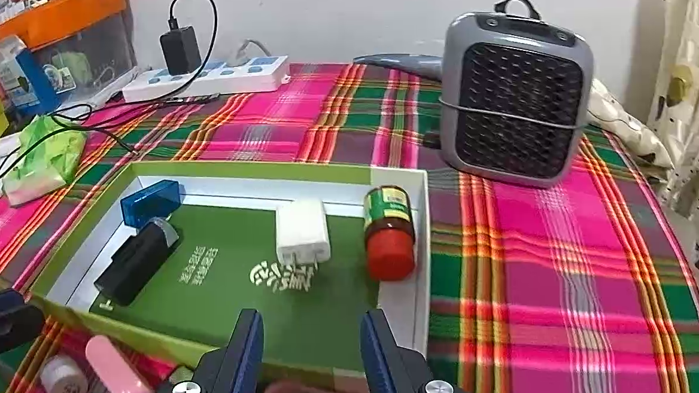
Operator: If this camera image were flipped horizontally once, which side of the grey heater would the red-capped jar at (389,232) be on: left or right?
Robot: Right.
Operator: Slicing the image top to bottom at a point between the small white jar at (64,379) and the red-capped jar at (389,232), would the small white jar at (64,379) be in the right or left half?
Robot: Left.
Operator: Under the convention that brightness falls off with distance from the lens in a depth image, which object shows up more dimly, the blue block at (149,200) or the small white jar at (64,379)?
Robot: The blue block.
Operator: A curtain drawn across the picture starting from the right side would cover which first, the blue block at (149,200) or the white plug adapter?
Robot: The white plug adapter.
Operator: If a visual-servo error is the grey heater's pixel position minus the small white jar at (64,379)'s, does the x part of that error point left or right?
Robot: Right.
Operator: Which half of the picture (left or right) would you mask so that the part of the pink case at (117,371) disappears?
Robot: Left.
